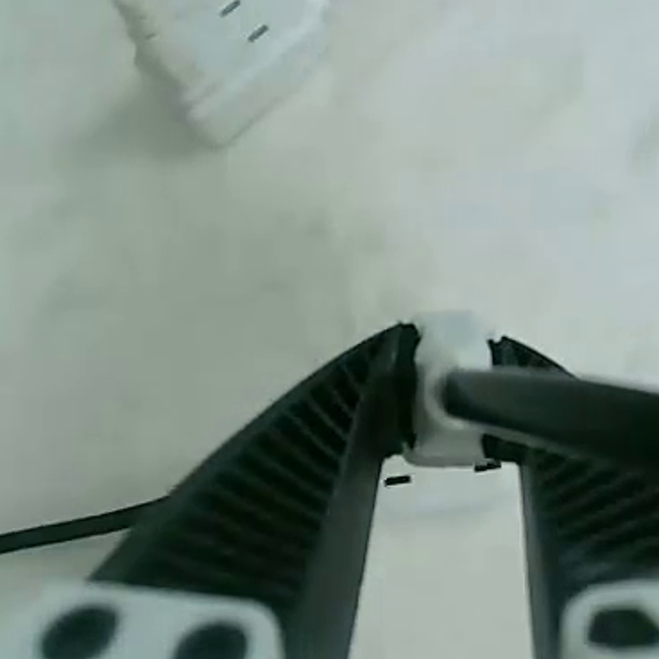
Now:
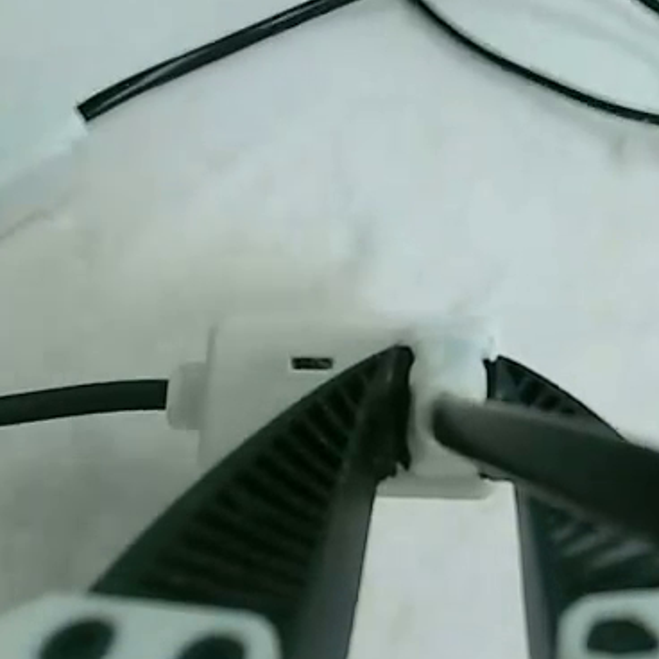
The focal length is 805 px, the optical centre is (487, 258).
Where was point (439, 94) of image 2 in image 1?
out of view
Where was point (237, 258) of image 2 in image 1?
[464, 96]
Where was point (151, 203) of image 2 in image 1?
[389, 57]
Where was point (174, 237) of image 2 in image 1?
[412, 84]
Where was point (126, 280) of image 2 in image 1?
[381, 124]
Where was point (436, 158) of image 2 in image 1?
out of view
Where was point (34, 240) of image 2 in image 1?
[308, 100]
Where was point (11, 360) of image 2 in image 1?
[311, 195]
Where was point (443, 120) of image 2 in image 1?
out of view
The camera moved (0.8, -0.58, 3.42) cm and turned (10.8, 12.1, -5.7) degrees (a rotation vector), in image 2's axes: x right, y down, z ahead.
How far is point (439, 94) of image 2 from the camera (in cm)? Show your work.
Match in image 1: out of view, so can't triangulate
Depth ≈ 24.1 cm
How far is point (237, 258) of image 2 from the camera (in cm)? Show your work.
Match in image 1: (464, 96)
Lens distortion: small
Corrected for the turn = (464, 96) rotated by (-10.8, -12.1, 5.7) degrees = (301, 238)
Shift in x = 301 - 237 = 64 px
Pixels from centre = 301 - 487 = -186 px
Depth = (focal length · move right - pixels from centre · move ahead) / shift = (805 · 0.8 - (-186) · 3.42) / 64 = (644 - (-636.12)) / 64 = 1280.12 / 64 = 20.0 cm
